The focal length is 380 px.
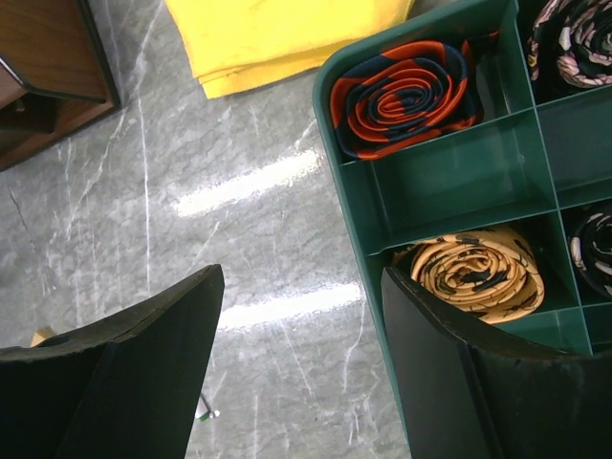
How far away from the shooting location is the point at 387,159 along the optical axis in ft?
0.97

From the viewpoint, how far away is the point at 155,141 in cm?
36.6

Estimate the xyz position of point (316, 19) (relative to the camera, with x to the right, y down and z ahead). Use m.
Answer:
(0.003, -0.148, 0.265)

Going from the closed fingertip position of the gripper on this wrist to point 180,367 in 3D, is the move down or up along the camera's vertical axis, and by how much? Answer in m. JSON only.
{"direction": "down", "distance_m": 0.020}

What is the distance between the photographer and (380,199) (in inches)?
11.94

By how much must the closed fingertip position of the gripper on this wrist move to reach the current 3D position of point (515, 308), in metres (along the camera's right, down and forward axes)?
(0.128, 0.031, 0.077)

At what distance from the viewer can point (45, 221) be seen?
1.413 feet

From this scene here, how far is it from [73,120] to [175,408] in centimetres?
37.2

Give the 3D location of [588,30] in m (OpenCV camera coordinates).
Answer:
(0.157, -0.113, 0.212)

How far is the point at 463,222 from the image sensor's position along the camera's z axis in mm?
254

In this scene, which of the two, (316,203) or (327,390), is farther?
(327,390)

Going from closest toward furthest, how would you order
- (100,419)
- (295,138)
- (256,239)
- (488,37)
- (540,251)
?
(100,419) < (488,37) < (540,251) < (295,138) < (256,239)

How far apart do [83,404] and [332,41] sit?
0.864ft

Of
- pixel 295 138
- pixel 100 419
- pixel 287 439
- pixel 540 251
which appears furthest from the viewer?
pixel 287 439

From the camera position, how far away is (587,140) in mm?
258

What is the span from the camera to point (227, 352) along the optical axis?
1.257 feet

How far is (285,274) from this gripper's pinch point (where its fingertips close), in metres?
0.20

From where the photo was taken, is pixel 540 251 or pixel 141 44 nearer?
pixel 540 251

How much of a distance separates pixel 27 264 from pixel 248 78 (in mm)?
369

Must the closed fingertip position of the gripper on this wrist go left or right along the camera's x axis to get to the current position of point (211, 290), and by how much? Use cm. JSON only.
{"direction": "left", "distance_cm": 3.1}

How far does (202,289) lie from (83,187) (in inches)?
14.15

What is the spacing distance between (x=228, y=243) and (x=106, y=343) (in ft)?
0.96

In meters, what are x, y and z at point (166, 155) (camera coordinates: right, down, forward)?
(-0.142, -0.070, 0.365)

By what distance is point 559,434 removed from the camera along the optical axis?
4.5 centimetres

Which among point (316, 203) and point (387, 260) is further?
point (316, 203)

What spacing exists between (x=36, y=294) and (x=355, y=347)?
1.297 feet

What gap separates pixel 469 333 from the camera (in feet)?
0.27
